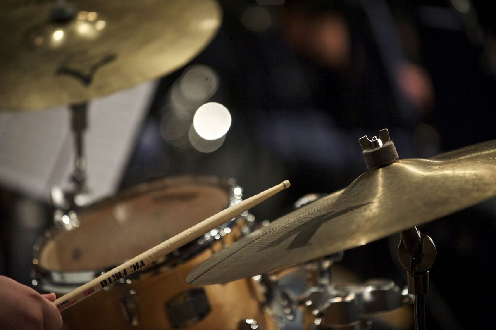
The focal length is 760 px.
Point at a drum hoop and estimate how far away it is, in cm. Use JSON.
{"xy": [169, 258], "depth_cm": 91.6}
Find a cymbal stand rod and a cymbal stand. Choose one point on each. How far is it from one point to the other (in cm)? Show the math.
Cymbal stand rod: at (79, 143), depth ≈ 131.7 cm
Cymbal stand: at (77, 176), depth ≈ 132.9 cm
Offset in the image plane ≈ 5.6 cm
Depth offset = 132.9 − 131.7 = 1.2 cm
Total distance = √(offset in the image plane² + depth offset²) = √(5.6² + 1.2²) = 5.7 cm
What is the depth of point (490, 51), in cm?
148.4
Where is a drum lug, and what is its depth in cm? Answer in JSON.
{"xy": [129, 306], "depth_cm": 91.3}
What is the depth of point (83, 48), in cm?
115.5
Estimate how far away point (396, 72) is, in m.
1.729
